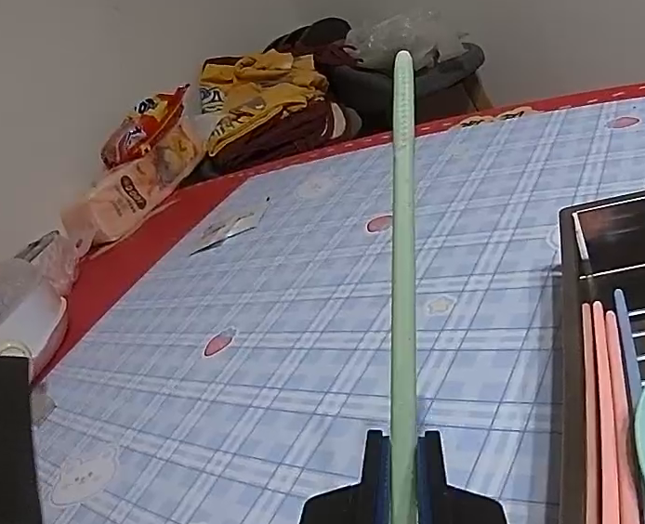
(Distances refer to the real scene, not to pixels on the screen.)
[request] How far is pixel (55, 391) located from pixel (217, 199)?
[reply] approx. 36.8 cm
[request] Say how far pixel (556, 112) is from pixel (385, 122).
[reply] approx. 65.9 cm
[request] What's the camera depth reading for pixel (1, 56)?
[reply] approx. 83.9 cm
